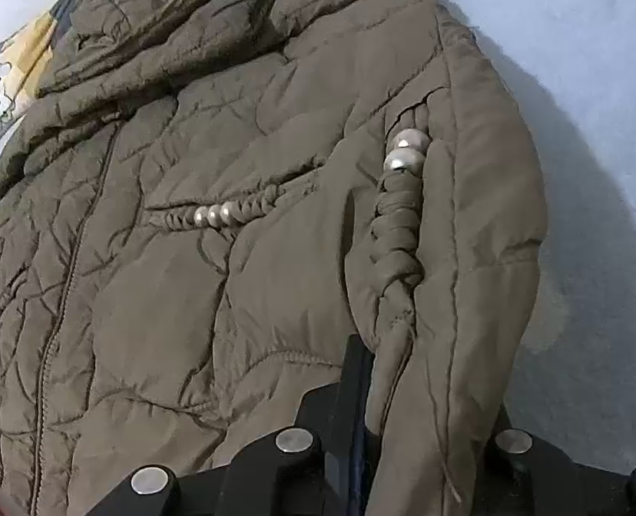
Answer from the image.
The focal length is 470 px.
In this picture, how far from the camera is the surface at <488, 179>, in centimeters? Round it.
Approximately 11 centimeters
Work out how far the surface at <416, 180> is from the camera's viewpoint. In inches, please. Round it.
Approximately 5 inches
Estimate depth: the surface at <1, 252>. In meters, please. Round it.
Approximately 0.36 meters
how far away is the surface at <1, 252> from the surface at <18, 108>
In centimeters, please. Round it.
Approximately 63 centimeters
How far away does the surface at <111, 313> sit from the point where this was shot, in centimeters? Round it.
Approximately 22 centimeters
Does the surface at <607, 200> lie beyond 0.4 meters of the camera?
No
